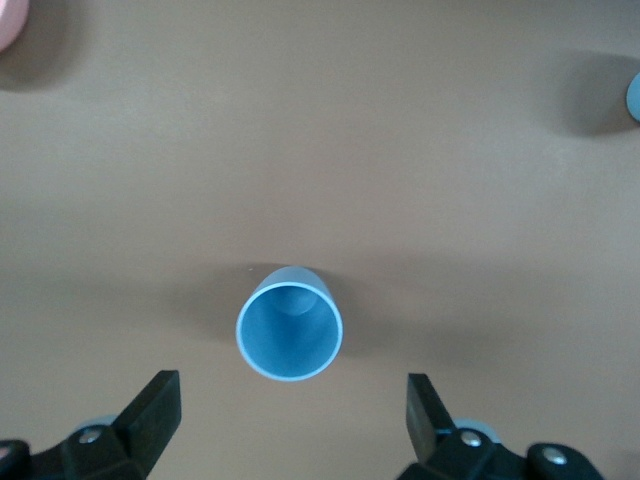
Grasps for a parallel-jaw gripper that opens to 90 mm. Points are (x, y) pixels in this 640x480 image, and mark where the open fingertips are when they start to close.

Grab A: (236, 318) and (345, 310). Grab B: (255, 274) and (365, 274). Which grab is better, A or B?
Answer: A

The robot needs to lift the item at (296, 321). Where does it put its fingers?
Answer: [[236, 314], [345, 323]]

